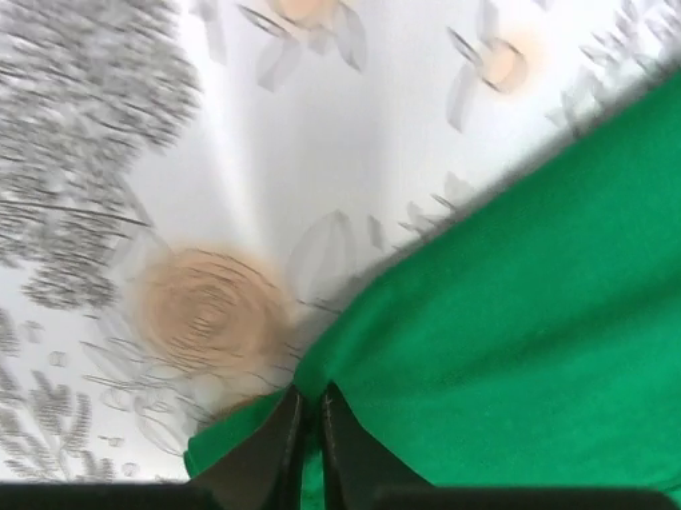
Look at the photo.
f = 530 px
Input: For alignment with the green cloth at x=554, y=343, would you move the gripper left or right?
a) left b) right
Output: b) right
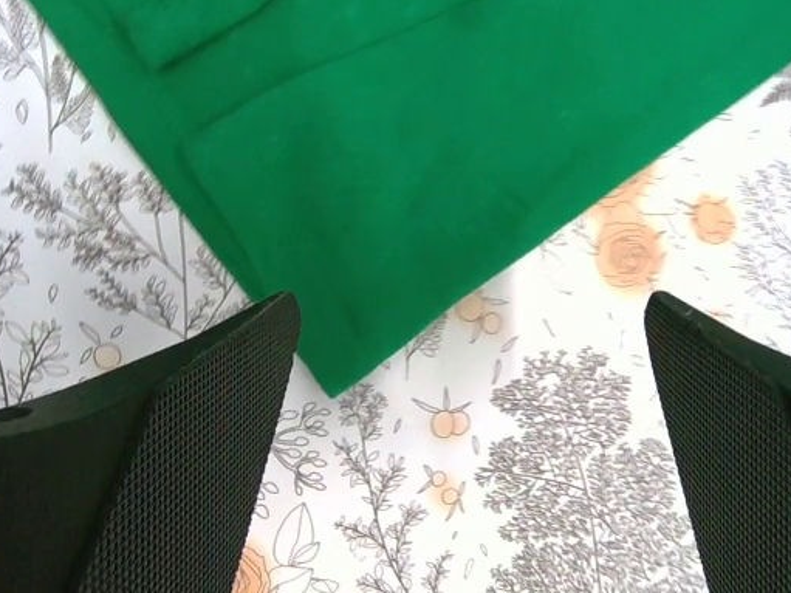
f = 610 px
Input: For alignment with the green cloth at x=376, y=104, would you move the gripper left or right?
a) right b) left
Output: b) left
